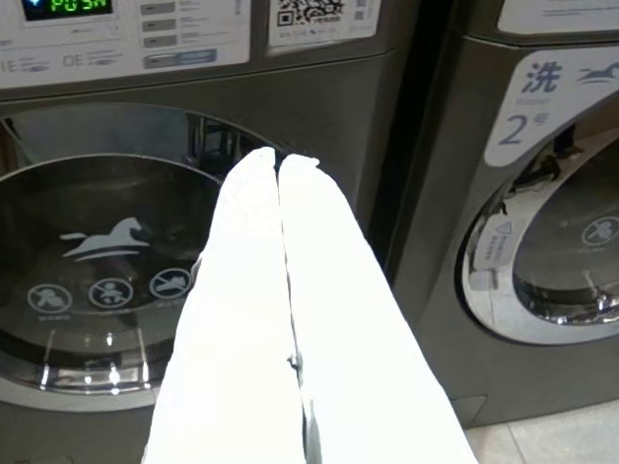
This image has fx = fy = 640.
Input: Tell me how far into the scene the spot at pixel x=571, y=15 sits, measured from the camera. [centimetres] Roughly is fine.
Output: Roughly 65 centimetres from the viewpoint.
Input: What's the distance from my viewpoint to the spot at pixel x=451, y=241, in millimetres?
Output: The camera is 881 millimetres from the spot at pixel x=451, y=241.
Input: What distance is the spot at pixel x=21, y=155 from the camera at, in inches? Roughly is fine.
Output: Maybe 24 inches.
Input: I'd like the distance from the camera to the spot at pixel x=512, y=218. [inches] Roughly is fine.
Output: Maybe 34 inches.
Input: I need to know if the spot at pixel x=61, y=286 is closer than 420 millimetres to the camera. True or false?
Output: false
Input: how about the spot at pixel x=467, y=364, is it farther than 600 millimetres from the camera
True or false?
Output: true
